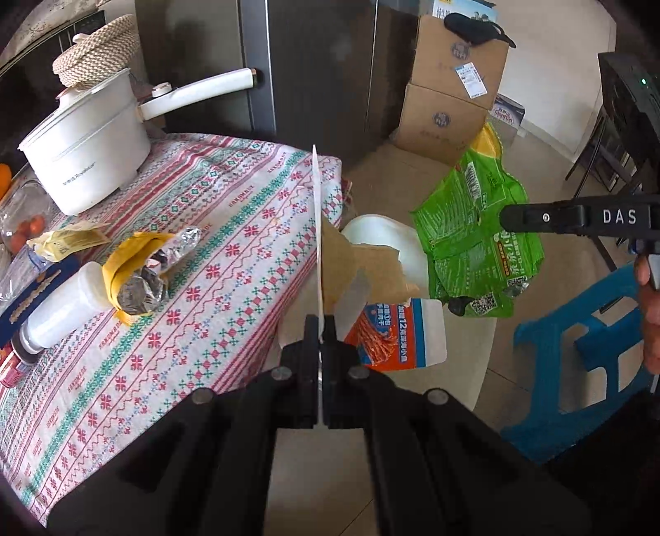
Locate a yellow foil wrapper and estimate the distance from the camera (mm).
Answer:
[144,272], 181 mm

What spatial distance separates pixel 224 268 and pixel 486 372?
580 mm

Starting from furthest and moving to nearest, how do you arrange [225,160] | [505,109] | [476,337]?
[505,109], [225,160], [476,337]

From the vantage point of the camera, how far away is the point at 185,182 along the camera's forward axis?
305 mm

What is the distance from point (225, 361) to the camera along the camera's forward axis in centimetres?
17.3

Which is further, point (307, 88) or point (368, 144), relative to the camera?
point (368, 144)

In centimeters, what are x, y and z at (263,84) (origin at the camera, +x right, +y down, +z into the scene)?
(-10.1, -31.7, 36.9)

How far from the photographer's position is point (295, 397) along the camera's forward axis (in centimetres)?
7.4

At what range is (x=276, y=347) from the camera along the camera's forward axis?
23.8 cm

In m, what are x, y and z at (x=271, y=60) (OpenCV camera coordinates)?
(-0.081, -0.337, 0.326)

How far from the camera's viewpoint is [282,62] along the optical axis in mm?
345

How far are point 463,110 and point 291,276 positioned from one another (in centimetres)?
93.5

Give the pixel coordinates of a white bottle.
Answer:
(62, 313)

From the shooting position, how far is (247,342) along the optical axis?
0.185 m

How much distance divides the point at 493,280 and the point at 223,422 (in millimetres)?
208

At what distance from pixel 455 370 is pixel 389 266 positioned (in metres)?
0.135

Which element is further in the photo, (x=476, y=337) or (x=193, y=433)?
(x=476, y=337)

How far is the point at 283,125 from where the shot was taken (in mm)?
448

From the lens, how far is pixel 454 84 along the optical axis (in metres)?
0.653
